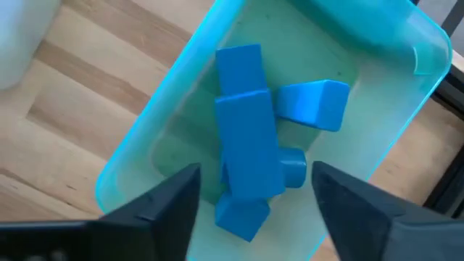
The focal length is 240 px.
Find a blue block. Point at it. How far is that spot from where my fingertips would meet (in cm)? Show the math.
Where the fingertips would meet: pixel (258, 171), depth ~ 10.9 cm
Blue block: pixel (312, 101), depth ~ 12.2 cm
Forward = object depth - fingertip depth = 12.2 - 10.9 = 1.3 cm
Right of the fingertips ~ 2.9 cm
Down from the fingertips ~ -3.4 cm
Total distance = sqrt(forward**2 + right**2 + down**2) = sqrt(1.3**2 + 2.9**2 + (-3.4)**2) = 4.7 cm
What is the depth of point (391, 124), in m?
0.15
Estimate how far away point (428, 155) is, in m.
0.22
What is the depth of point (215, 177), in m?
0.20
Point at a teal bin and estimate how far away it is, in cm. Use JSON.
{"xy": [367, 43], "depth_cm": 18.0}
